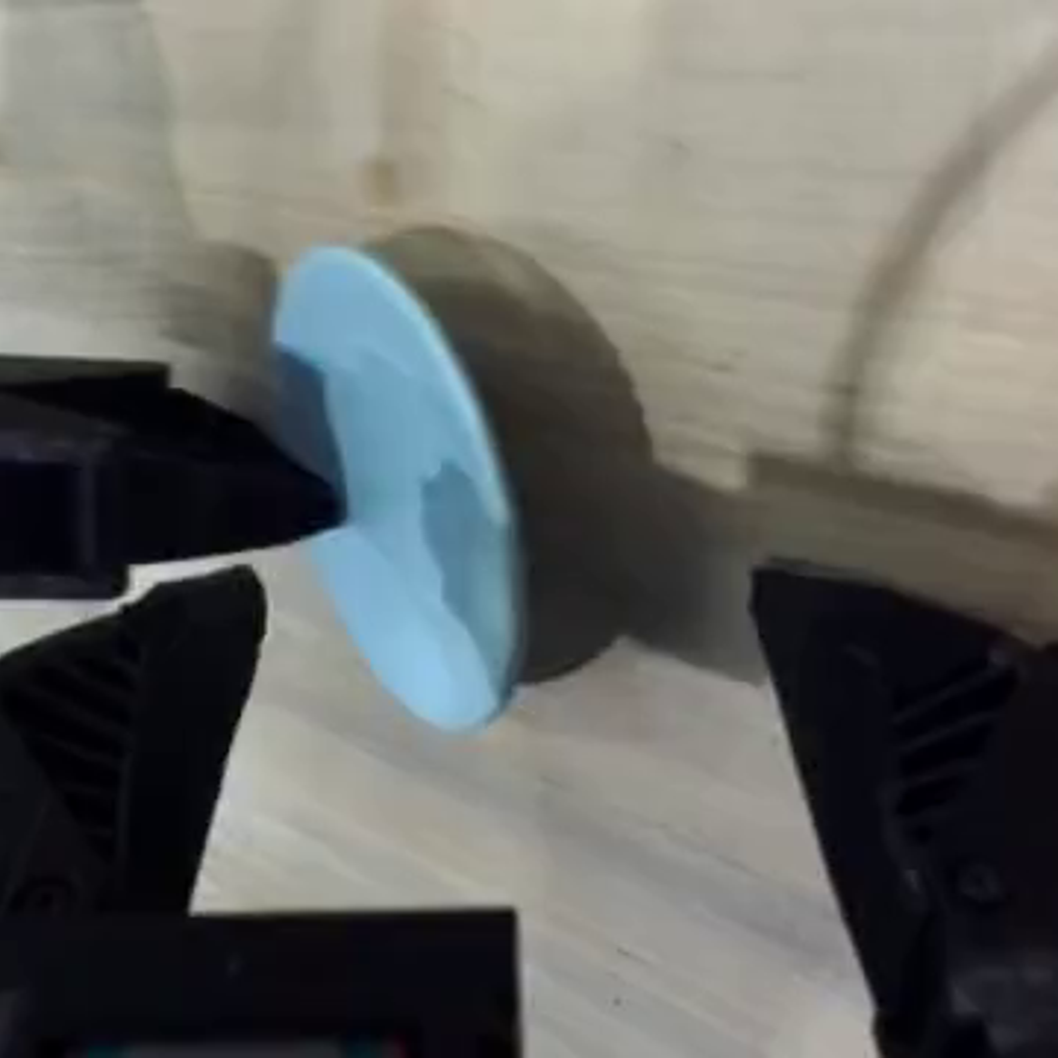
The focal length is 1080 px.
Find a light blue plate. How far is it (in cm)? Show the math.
Position in the image: (380, 409)
Edge pixels: (338, 248), (464, 728)
Apparent span = √((464 − 338)² + (728 − 248)²) = 496 px
Physical span ≈ 11.2 cm
Depth = focal length × physical span ÷ apparent span = 1080 × 11.2 ÷ 496 = 24.4 cm
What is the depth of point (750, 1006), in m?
0.260
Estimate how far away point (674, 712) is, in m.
0.247
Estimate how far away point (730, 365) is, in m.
0.211
